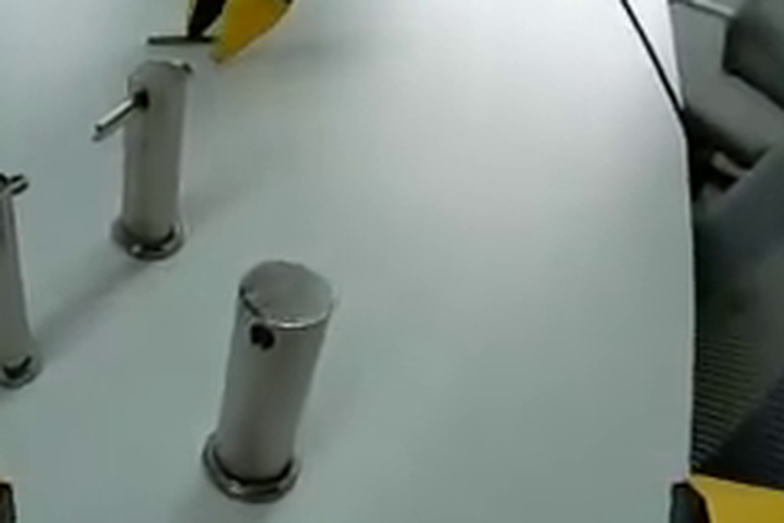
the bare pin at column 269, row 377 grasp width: 2 cm
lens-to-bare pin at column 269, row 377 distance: 14 cm
